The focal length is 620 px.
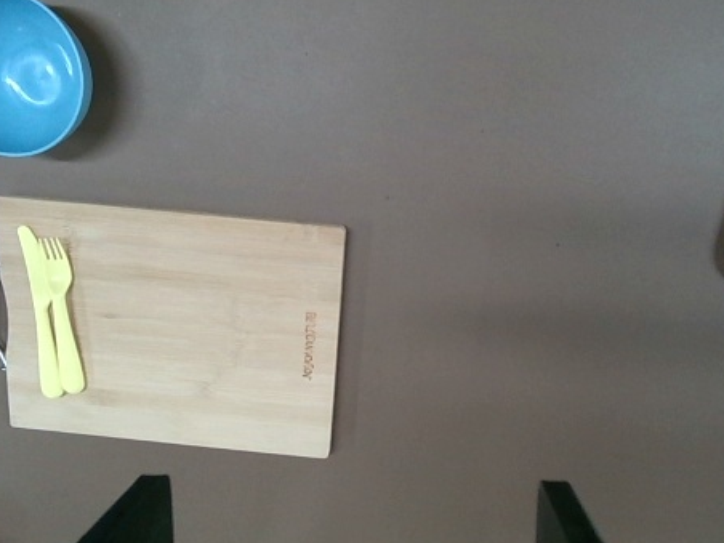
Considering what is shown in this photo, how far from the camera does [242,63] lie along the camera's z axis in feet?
1.859

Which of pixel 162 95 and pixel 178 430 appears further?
pixel 178 430

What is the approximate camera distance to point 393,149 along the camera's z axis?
57.4 centimetres

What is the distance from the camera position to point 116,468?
0.666 metres

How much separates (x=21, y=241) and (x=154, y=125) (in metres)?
0.169

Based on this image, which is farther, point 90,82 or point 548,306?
point 548,306

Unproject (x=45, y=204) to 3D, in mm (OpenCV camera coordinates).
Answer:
(-296, -63, 596)

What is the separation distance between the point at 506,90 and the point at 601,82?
85 mm

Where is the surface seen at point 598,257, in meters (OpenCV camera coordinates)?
(0.226, -0.014, 0.583)

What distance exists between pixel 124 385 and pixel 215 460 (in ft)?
0.400

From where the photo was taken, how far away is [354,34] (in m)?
0.555

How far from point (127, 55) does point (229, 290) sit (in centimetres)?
23.2

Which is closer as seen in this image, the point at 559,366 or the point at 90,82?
the point at 90,82

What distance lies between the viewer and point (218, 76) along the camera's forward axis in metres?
0.570

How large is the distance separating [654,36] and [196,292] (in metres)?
0.481

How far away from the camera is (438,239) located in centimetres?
59.0

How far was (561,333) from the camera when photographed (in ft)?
1.974

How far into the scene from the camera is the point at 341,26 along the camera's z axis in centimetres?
55.4

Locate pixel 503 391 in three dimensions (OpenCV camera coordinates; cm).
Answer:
(14.3, 12.1, 61.9)

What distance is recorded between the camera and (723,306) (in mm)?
584

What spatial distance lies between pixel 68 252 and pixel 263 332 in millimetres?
199
